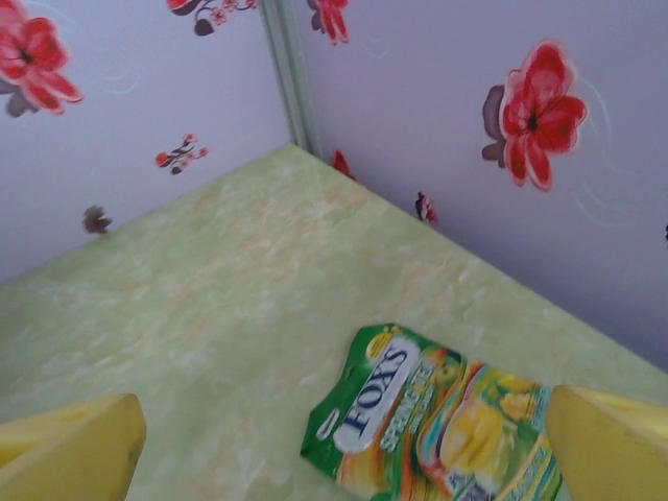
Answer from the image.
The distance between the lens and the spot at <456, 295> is 0.38 metres.
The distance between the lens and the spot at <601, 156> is 0.29 metres.
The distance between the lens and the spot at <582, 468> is 0.08 metres.
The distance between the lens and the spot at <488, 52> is 0.32 metres.
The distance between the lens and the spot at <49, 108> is 0.44 metres.
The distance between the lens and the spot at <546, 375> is 0.31 metres.
